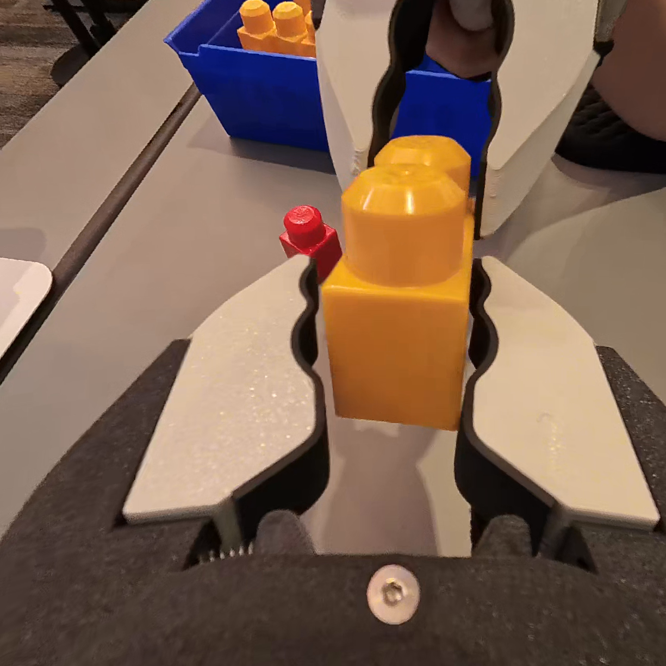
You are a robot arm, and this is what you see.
Prompt: Which is closer: point <625, 40>, point <316, 491>?
Response: Point <316, 491>

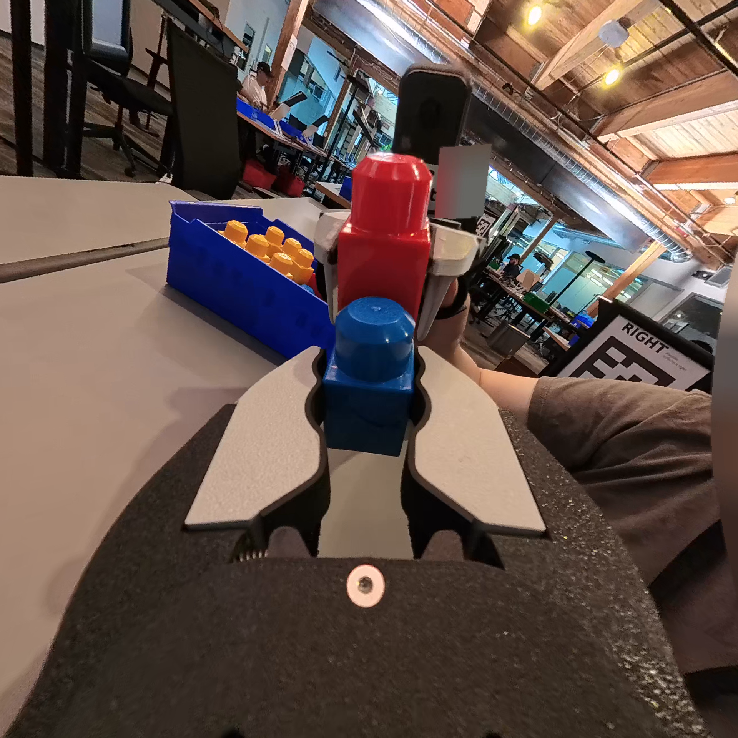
Prompt: Which is closer: point <127, 82>, point <395, 478>?
Response: Point <395, 478>

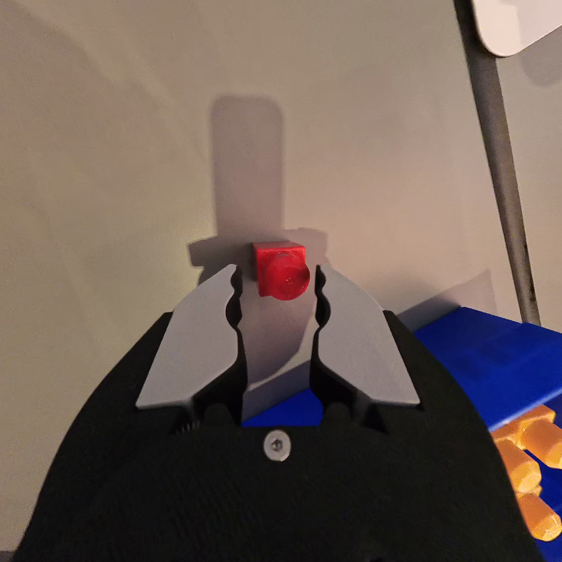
Prompt: Which is closer: point <236, 287>, point <527, 86>?
Response: Point <236, 287>

